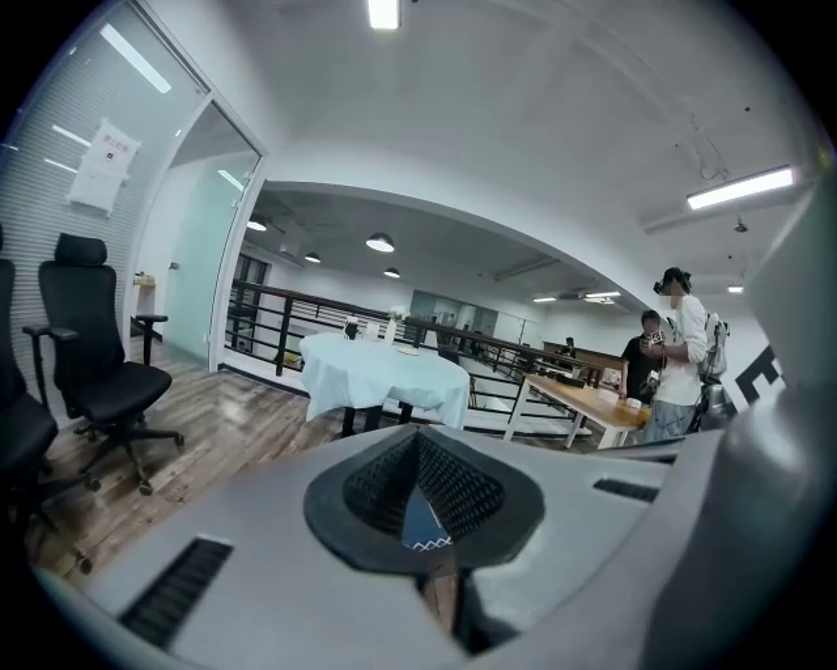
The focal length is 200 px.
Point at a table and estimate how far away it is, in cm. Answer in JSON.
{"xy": [378, 370], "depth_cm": 81.7}
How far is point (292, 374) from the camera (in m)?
1.99
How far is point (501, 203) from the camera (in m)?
1.78
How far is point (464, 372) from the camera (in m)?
1.20
